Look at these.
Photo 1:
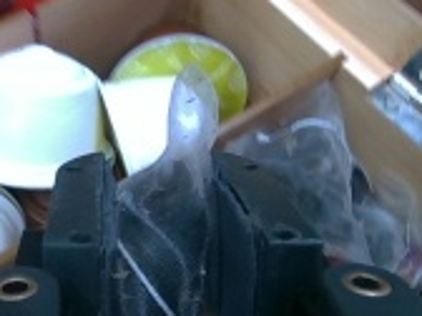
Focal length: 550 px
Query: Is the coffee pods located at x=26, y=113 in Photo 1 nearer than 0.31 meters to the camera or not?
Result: yes
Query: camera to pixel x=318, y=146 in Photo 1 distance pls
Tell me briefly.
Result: Estimated at 0.160 meters.
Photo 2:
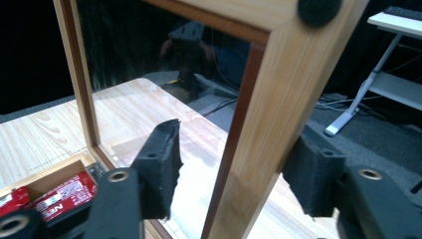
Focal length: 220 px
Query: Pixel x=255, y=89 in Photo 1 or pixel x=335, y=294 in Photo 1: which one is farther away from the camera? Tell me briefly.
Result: Probably pixel x=255, y=89 in Photo 1.
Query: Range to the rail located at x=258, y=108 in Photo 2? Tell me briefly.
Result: 0.073 meters from the camera.
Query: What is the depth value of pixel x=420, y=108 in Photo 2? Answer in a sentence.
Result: I'd say 1.360 meters.
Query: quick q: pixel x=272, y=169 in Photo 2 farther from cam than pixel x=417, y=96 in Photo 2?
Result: no
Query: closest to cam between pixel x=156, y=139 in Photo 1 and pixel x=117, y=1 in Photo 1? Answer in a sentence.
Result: Pixel x=156, y=139 in Photo 1 is nearer the lens.
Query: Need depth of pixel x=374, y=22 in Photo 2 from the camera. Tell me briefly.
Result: Depth: 1.006 meters.
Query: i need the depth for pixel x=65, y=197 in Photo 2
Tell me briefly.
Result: About 0.252 meters from the camera.
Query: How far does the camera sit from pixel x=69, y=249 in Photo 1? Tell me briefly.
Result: 0.073 meters.
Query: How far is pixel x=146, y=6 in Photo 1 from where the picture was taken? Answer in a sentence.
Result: I'd say 0.202 meters.
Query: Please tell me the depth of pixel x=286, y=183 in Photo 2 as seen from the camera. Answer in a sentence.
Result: Its depth is about 0.366 meters.
